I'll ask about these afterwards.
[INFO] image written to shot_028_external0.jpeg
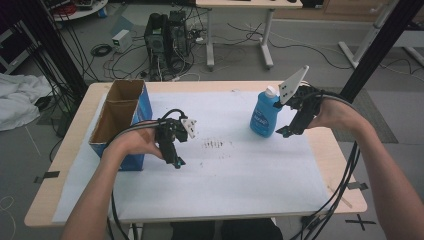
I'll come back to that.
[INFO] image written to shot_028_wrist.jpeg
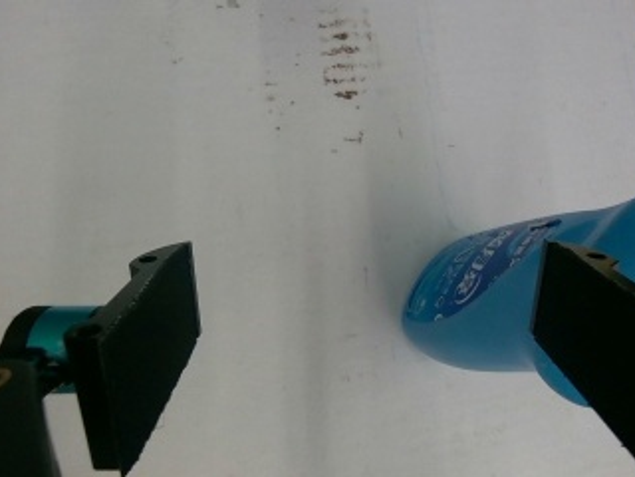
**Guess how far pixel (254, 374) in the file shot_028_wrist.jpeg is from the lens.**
I'd estimate 27.4 centimetres.

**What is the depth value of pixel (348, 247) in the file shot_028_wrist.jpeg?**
Approximately 29.6 centimetres.

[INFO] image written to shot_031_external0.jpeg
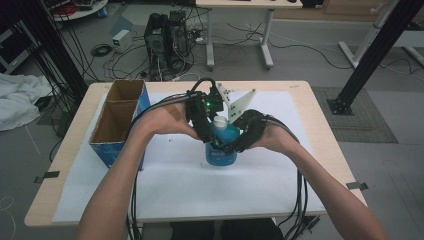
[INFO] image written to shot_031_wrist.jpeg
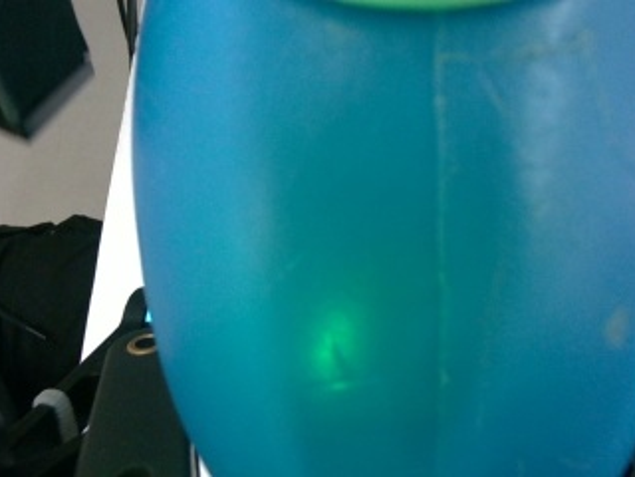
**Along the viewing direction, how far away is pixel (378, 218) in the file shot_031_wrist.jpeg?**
It's roughly 4.7 centimetres from the lens.

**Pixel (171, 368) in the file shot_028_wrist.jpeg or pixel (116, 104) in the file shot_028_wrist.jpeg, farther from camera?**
Pixel (116, 104) in the file shot_028_wrist.jpeg is further away.

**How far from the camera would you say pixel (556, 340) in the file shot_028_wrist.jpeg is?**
Close to 9.4 centimetres.

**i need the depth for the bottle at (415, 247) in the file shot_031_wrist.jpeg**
It's 4.7 centimetres away.

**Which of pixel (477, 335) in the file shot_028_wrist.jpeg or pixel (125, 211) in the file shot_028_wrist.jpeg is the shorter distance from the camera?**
Pixel (477, 335) in the file shot_028_wrist.jpeg sits closer.

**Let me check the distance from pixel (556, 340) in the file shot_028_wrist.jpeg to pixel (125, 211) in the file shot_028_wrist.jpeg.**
Looks like 25.5 centimetres.

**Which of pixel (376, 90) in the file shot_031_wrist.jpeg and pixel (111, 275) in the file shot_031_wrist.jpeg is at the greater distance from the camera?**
Pixel (111, 275) in the file shot_031_wrist.jpeg is the farther one.

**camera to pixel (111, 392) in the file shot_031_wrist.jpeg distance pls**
6.9 centimetres.

